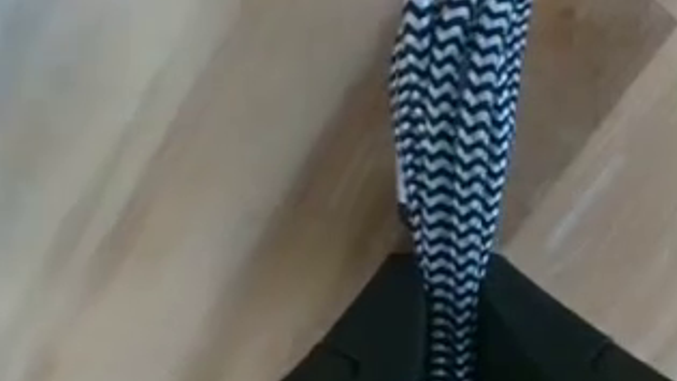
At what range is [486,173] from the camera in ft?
0.303

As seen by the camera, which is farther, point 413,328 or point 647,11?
point 647,11

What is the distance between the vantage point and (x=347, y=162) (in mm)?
108

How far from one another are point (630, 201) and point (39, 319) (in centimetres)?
9.8

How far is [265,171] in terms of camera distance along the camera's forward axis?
108mm

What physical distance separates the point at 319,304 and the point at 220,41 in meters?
0.045

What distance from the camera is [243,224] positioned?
4.35 inches

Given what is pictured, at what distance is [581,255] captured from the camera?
0.115 metres

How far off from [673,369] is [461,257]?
59 mm

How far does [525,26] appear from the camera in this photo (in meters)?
0.095

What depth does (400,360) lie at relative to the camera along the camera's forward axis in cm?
7.1

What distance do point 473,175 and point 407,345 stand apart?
27 millimetres

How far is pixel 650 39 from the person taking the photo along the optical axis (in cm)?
10.4

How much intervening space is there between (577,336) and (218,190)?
5.8 centimetres

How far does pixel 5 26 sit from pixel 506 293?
0.254 ft

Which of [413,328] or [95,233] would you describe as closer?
[413,328]

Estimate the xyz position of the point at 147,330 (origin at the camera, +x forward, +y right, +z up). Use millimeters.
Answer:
(116, -31, -23)

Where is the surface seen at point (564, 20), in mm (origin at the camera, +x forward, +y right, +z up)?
(102, 34, 26)

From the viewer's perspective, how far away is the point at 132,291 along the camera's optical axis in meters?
0.113

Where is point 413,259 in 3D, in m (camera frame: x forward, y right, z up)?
(0.105, 0.011, -0.010)

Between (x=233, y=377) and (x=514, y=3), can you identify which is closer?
(x=514, y=3)
